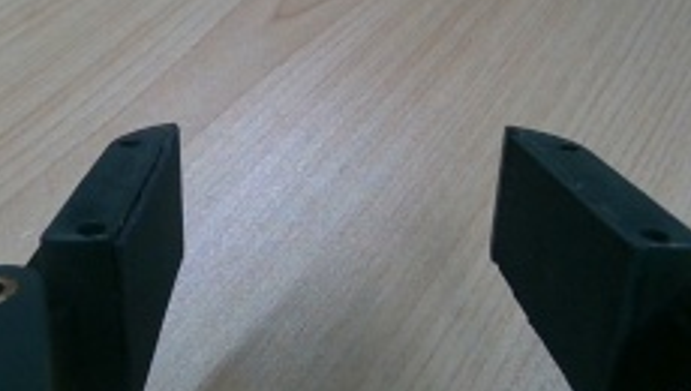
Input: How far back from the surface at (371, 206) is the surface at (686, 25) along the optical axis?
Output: 0.041 m.
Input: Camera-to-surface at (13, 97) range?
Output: 0.149 m.
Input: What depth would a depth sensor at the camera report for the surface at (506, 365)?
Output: 0.126 m.
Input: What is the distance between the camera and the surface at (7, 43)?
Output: 0.158 m.
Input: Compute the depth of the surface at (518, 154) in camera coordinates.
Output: 0.094 m.
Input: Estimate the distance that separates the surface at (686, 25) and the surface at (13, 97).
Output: 0.177 m.
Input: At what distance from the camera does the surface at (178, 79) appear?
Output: 0.157 m.
